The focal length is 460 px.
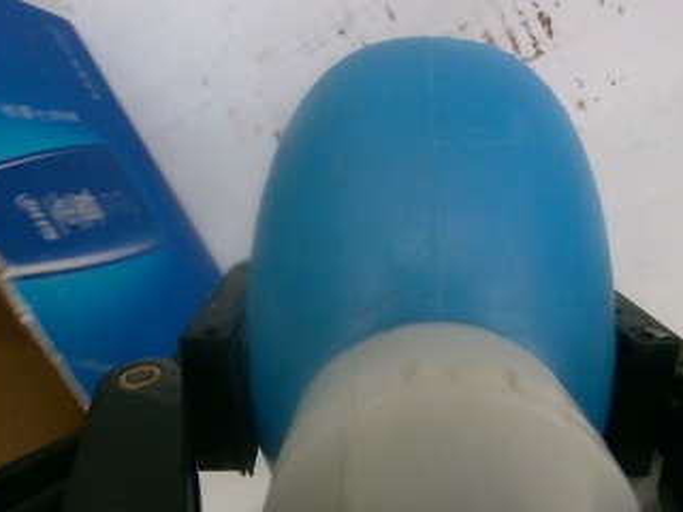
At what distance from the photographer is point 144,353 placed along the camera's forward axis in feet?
0.74

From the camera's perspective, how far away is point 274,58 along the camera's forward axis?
0.30 metres

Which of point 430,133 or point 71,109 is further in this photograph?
point 71,109

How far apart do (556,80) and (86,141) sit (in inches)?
11.01

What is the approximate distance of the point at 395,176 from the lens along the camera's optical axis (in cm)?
7.3

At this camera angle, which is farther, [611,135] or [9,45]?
[611,135]

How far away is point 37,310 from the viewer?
17.7 centimetres

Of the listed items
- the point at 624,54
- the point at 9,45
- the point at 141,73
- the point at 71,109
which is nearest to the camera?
the point at 9,45

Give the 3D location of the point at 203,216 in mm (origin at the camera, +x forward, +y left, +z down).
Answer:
(327, 96, -28)

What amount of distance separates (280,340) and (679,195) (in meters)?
0.33

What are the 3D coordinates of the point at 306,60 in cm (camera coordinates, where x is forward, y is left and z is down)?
(29.6, 2.2, -12.5)

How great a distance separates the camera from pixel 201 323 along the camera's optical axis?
7.9 centimetres

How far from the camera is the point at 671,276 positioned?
31.1 centimetres

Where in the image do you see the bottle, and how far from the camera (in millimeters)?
[432, 214], 71 millimeters

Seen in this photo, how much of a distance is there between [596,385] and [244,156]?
0.28 m

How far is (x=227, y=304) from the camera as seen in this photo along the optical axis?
8.5 cm

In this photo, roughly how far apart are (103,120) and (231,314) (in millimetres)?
253

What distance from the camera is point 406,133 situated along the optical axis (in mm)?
76
